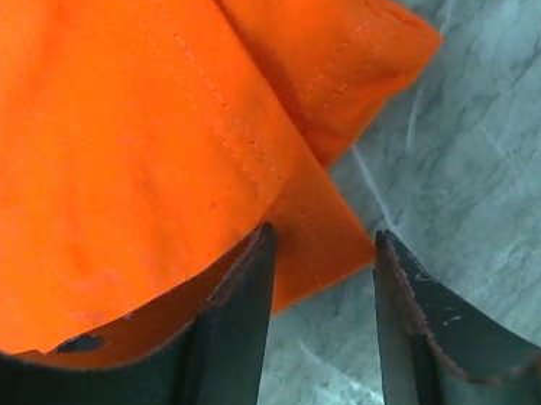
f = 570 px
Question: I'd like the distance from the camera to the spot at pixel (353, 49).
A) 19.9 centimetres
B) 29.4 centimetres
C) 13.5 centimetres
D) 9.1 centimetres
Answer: C

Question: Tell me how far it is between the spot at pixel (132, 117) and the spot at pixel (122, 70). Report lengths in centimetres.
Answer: 1.2 centimetres

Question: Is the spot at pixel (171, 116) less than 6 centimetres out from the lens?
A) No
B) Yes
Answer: A

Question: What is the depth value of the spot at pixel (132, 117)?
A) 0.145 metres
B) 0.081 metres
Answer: A

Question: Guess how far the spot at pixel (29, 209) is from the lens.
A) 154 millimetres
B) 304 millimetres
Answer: A

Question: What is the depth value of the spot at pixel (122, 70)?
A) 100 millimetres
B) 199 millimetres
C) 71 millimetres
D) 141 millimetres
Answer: D

